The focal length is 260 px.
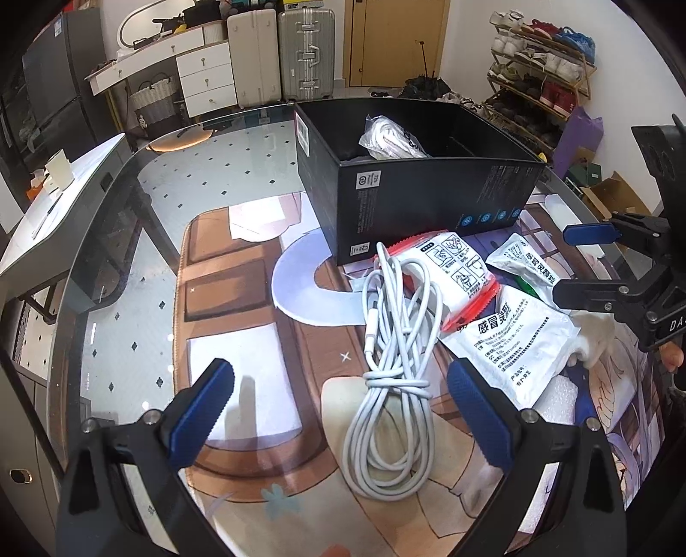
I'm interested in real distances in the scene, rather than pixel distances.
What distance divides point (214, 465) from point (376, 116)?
11.05 inches

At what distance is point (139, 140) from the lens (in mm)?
1340

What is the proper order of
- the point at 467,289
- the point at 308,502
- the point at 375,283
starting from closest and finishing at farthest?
the point at 308,502 → the point at 467,289 → the point at 375,283

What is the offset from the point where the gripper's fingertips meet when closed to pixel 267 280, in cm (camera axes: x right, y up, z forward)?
(-4.7, 3.8, 3.3)

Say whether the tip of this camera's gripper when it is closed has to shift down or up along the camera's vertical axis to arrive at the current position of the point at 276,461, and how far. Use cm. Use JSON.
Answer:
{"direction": "down", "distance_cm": 5.2}

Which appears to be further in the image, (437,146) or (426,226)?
(437,146)

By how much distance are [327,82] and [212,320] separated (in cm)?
180.8

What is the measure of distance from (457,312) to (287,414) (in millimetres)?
103

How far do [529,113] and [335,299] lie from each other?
179.4cm

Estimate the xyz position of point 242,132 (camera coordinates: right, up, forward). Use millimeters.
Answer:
(-170, 259, 371)

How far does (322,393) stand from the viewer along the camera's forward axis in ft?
0.415

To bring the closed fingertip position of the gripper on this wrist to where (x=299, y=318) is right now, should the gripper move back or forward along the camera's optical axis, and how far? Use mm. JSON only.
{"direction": "forward", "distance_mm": 19}

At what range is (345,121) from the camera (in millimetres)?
196

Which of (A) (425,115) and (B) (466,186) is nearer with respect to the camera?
(B) (466,186)

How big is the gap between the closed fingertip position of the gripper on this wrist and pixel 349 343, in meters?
0.013

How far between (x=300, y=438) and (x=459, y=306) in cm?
10.7

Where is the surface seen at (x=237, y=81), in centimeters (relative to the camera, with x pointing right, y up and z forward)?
(-65.3, 127.4, 118.4)

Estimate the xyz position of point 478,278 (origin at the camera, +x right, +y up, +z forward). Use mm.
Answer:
(82, 4, 142)

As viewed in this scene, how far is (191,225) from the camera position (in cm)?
19.2

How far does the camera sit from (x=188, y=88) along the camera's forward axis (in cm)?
109.0

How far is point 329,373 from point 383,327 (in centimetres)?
3.8

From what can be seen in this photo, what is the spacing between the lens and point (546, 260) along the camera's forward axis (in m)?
0.186

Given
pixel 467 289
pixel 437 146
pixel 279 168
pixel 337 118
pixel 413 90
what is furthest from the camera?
pixel 413 90

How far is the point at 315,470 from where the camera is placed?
0.339ft

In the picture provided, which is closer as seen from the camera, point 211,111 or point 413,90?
point 211,111

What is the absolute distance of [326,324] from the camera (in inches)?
5.85

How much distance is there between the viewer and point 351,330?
0.147 meters
